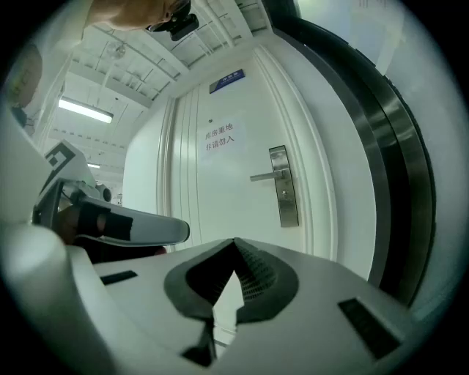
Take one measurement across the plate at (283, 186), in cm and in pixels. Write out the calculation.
True size ≈ 7.1 cm
Edges: (275, 188), (293, 185)
Size in pixels = √((293 - 275)² + (188 - 185)²) = 18 px
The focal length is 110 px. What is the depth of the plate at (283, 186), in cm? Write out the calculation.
Depth = focal length × true size / size in pixels = 110 × 7.1 / 18 = 43.4 cm
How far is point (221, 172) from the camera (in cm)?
56.2
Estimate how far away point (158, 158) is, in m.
0.81
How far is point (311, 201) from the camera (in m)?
0.34
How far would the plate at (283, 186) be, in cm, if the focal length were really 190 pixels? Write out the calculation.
Depth = focal length × true size / size in pixels = 190 × 7.1 / 18 = 74.9 cm
